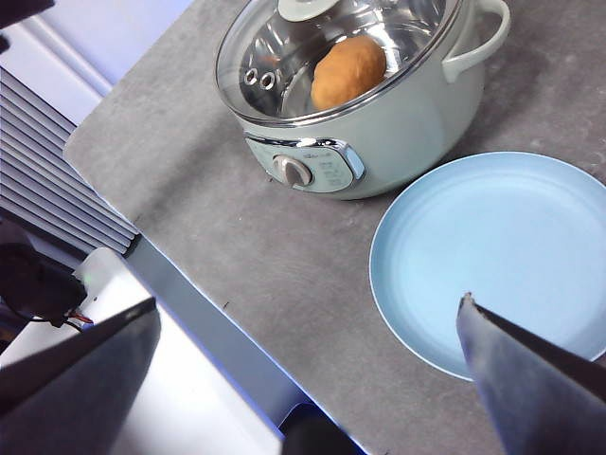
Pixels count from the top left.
Measured from the fingertips, the plate at pixel [492, 257] is 10.9 inches away.
The left/right displacement of the golden-brown potato at pixel [348, 71] relative to the tool tip is 1.5 inches right.
Pointing the TCP at the golden-brown potato at pixel [348, 71] means moving it in the image up.
Moving straight along its axis, the tool tip reaches the level of the golden-brown potato at pixel [348, 71] after 12.3 inches.
